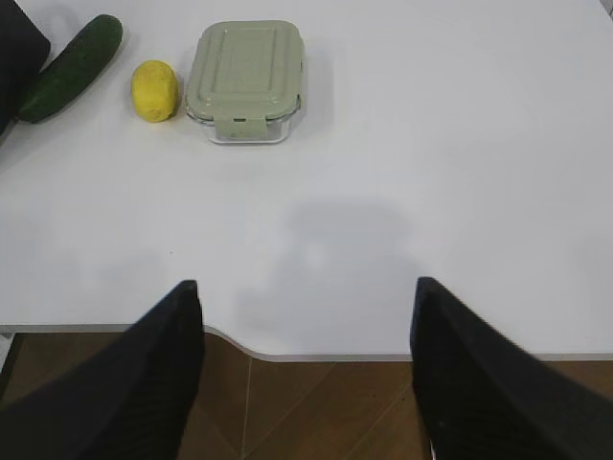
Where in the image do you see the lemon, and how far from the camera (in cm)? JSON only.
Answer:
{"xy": [154, 91], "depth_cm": 46.4}

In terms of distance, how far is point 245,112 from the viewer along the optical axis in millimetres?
409

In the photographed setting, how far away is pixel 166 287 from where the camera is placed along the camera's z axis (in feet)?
1.24

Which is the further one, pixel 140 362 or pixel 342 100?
pixel 342 100

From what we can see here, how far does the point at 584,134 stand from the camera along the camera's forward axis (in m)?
0.45

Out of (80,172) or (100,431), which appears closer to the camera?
(100,431)

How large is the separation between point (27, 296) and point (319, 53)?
0.38 meters

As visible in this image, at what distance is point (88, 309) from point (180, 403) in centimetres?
30.5

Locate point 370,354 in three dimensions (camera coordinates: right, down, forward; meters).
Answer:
(0.044, 0.102, 0.338)

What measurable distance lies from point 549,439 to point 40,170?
19.46 inches

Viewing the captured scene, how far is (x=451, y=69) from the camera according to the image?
508mm

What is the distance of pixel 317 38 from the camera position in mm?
549

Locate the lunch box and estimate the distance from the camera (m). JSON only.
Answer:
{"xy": [245, 78], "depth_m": 0.433}

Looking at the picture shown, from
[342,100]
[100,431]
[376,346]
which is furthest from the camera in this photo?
[342,100]

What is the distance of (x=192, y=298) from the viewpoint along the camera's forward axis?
0.11m

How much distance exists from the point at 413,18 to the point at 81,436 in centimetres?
58.5

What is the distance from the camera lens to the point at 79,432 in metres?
0.06

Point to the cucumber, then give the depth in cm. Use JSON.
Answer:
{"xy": [70, 68], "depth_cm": 49.8}

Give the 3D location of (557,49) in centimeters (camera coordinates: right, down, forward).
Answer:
(27.2, -17.8, 51.8)

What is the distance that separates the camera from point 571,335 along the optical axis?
338 mm
